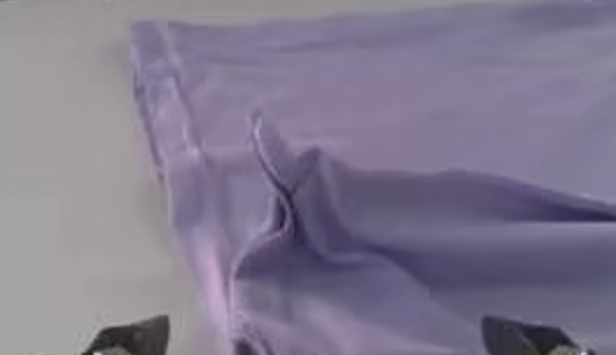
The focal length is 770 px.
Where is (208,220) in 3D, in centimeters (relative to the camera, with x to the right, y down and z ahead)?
(-3.9, 1.7, 30.2)

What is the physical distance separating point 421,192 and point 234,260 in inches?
3.01

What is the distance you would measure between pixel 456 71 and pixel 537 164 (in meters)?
0.091

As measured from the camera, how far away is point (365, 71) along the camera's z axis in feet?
1.372

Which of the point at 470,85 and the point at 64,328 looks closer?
the point at 64,328

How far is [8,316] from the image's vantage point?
0.266m

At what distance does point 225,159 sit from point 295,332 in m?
0.105

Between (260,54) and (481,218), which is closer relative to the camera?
(481,218)

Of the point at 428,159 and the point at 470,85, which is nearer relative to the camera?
the point at 428,159

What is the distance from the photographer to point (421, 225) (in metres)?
0.290

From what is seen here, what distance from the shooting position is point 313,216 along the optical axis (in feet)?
0.939

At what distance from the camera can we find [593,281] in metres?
0.282

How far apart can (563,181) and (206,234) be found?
15.6 cm

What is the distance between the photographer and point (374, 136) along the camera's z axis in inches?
14.40

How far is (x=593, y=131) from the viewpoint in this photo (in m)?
0.375

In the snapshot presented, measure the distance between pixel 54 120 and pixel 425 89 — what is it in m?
0.189

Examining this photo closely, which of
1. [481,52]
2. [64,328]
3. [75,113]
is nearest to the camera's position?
[64,328]

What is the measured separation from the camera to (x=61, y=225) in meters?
0.307

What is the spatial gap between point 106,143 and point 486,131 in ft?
0.594

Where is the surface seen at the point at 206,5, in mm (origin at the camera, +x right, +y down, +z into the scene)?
(-66, -111, 491)

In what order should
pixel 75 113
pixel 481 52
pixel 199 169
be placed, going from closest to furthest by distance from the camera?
pixel 199 169 → pixel 75 113 → pixel 481 52

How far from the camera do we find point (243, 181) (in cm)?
32.3

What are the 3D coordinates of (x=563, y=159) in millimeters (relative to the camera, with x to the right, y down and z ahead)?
(115, -8, 353)
